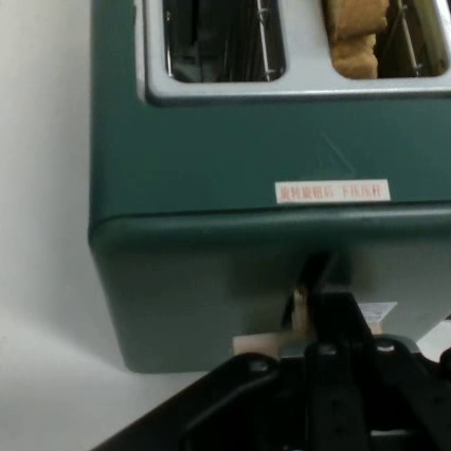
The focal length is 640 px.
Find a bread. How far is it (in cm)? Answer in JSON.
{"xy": [352, 18], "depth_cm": 17.7}
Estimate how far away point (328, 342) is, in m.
0.153
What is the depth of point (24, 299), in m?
0.310
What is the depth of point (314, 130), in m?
0.171
